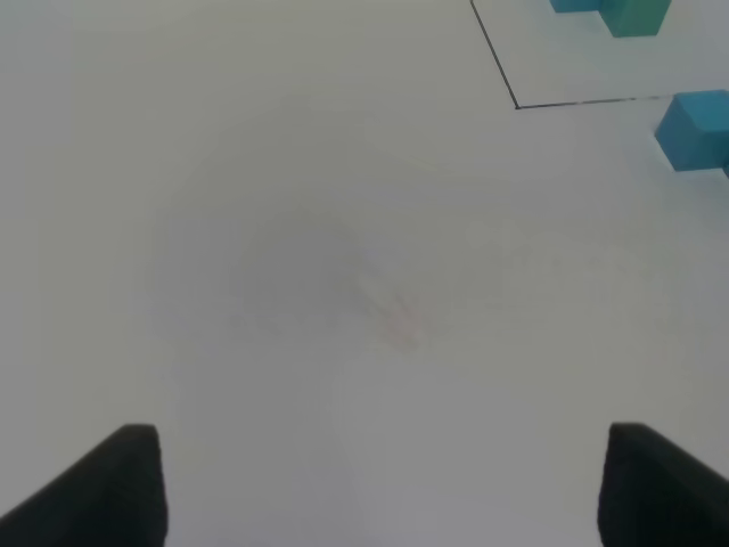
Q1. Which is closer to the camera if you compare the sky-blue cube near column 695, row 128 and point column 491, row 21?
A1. The sky-blue cube near column 695, row 128

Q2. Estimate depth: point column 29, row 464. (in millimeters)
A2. 339mm

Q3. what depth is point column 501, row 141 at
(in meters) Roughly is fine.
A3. 0.51m

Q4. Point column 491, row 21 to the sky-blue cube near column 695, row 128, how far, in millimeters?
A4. 200mm

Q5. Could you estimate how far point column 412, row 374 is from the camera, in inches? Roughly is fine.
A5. 15in

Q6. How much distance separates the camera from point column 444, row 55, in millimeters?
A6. 562mm

